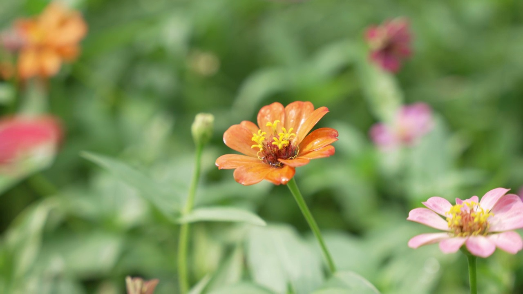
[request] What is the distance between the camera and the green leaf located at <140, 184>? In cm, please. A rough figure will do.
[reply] Around 29 cm.
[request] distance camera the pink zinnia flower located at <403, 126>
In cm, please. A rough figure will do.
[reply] The depth is 47 cm.
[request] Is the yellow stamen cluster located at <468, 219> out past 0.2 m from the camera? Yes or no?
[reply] Yes
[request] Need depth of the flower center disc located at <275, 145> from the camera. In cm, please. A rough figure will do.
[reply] Somewhere near 27 cm.
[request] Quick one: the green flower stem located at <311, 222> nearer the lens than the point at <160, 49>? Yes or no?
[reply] Yes
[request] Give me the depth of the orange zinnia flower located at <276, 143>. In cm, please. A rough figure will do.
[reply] Estimated at 27 cm.
